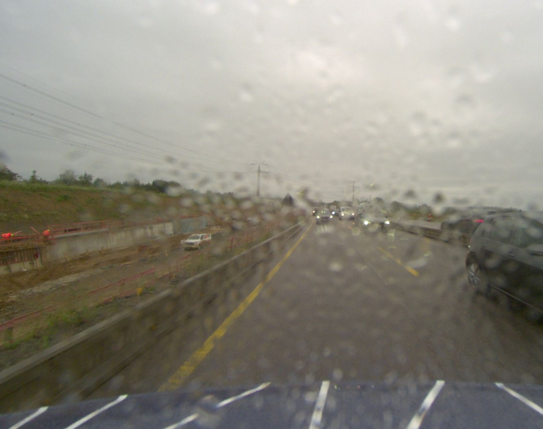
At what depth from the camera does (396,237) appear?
58.1 ft

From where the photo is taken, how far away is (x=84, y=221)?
169 ft

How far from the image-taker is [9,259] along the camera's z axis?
121 ft

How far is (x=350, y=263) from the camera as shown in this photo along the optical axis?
33.1 ft

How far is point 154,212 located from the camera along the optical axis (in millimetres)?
70994

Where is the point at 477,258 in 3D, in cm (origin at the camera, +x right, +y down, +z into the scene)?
(347, 73, 514)

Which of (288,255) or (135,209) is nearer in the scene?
(288,255)

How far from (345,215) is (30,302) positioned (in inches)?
1360

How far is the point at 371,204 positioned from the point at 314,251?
1525 inches

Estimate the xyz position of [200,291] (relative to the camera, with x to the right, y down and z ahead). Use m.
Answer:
(-1.05, 1.22, 5.66)

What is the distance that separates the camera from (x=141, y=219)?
64.2 metres

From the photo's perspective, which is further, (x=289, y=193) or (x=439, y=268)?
(x=289, y=193)

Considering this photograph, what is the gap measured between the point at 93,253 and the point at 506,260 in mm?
48525

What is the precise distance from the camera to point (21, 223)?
43.0m

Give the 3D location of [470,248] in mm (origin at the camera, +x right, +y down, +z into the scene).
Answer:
(3605, 618, 5537)

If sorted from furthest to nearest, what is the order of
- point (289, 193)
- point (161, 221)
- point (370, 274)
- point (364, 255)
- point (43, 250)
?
point (161, 221), point (43, 250), point (289, 193), point (364, 255), point (370, 274)

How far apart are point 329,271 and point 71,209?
5197 centimetres

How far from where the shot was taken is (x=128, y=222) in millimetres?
57136

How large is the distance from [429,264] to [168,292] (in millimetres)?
6872

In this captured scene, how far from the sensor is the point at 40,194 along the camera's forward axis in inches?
2025

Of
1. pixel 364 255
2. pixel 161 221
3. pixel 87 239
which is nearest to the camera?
pixel 364 255

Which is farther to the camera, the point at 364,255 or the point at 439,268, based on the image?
the point at 364,255

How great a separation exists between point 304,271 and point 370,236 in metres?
10.4
